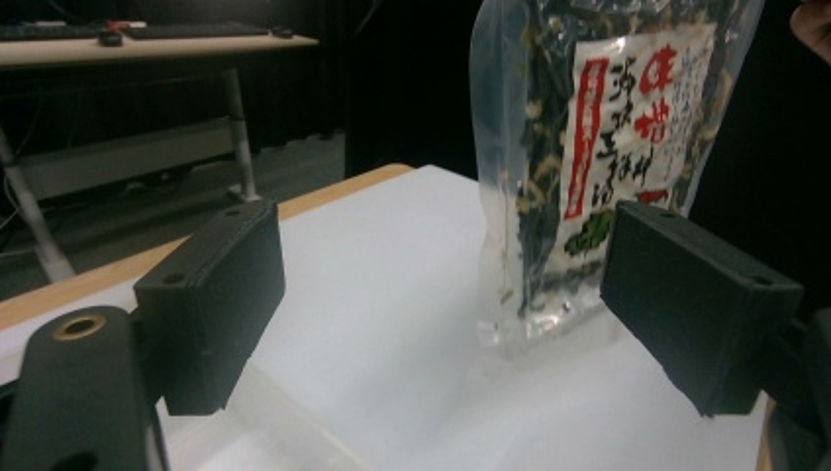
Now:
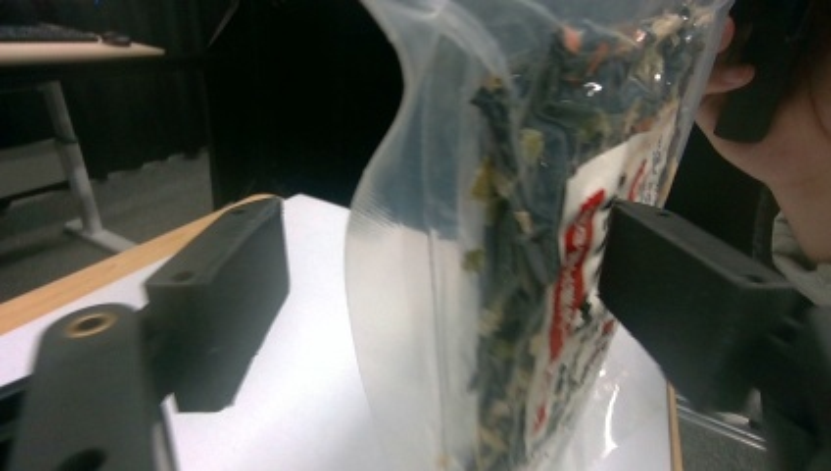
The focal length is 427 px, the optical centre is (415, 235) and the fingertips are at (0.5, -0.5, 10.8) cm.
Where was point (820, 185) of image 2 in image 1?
out of view
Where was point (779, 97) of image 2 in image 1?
out of view
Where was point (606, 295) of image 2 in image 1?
[678, 188]
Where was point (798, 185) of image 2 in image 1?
out of view
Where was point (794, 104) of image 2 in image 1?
out of view
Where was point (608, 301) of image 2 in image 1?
[678, 188]
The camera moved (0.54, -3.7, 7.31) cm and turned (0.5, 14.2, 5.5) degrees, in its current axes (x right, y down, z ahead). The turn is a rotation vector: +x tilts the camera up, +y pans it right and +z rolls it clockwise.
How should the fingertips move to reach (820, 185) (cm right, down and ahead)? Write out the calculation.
In image 1: out of view, so can't triangulate
Depth by eye ≈ 23.9 cm
Right of the camera ≈ 22.9 cm
Down from the camera ≈ -2.8 cm
From the fingertips = (right, down, depth) − fingertips = (22.9, -2.8, 23.9) − (0.5, -0.5, 10.8) = (22.4, -2.3, 13.1) cm
Would closing now pinch that exact spot? no
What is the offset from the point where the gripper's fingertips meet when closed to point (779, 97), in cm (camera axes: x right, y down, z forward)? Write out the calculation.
In image 1: out of view, so can't triangulate
Depth by eye ≈ 21.7 cm
Right of the camera ≈ 18.7 cm
Down from the camera ≈ -7.1 cm
From the fingertips = (right, down, depth) − fingertips = (18.7, -7.1, 21.7) − (0.5, -0.5, 10.8) = (18.2, -6.6, 10.9) cm
Would closing now pinch that exact spot? no
